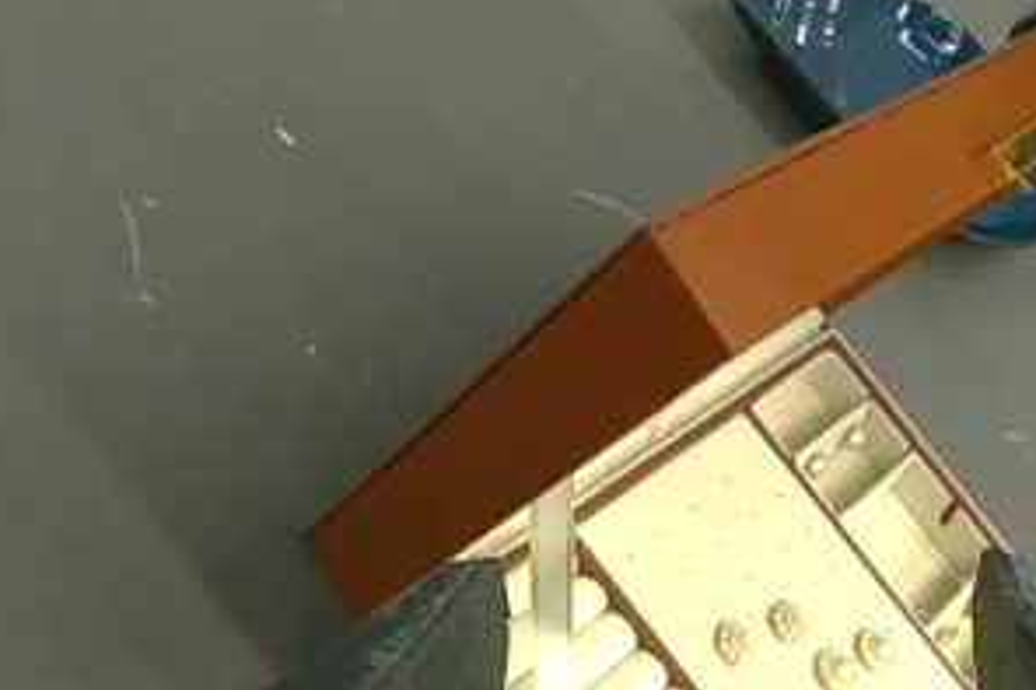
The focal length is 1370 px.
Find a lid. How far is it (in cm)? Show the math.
Position in the image: (789, 239)
Endpoints: (687, 207), (769, 333)
Apparent size = √((769 − 687)² + (333 − 207)²) = 150 px
True size ≈ 2.7 cm
Depth = focal length × true size / apparent size = 1370 × 2.7 / 150 = 24.7 cm
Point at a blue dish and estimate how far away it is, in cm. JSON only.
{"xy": [841, 47], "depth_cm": 68.8}
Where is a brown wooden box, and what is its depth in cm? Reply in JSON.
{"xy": [663, 352], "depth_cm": 25.2}
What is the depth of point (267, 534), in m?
0.422
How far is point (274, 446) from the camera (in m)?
0.437
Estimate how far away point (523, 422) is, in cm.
29.0
